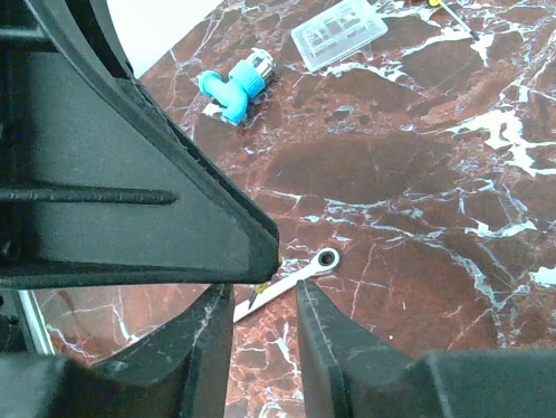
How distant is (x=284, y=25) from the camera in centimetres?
55.4

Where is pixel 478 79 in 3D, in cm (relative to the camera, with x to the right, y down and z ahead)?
(16.8, -10.8, 37.6)

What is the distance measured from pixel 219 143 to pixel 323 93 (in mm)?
121

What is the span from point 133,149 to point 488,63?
14.16 inches

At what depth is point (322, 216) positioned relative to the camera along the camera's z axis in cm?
36.3

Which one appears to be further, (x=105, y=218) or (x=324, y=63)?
(x=324, y=63)

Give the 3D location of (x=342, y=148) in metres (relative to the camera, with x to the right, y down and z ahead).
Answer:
(0.057, -0.054, 0.397)

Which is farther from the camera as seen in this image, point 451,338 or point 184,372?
point 451,338

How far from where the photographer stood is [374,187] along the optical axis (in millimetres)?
357

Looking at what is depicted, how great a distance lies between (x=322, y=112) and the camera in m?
0.435

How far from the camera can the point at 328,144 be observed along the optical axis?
0.407 m

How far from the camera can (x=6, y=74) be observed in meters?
0.110

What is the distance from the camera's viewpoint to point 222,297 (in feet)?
0.398

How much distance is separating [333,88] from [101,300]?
1.019ft

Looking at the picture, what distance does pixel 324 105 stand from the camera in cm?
43.9

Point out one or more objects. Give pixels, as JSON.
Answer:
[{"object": "flat clear plastic cover", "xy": [337, 30]}, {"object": "small wrench", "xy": [298, 277]}]

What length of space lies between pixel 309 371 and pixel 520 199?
0.261 metres

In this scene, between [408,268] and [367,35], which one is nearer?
[408,268]
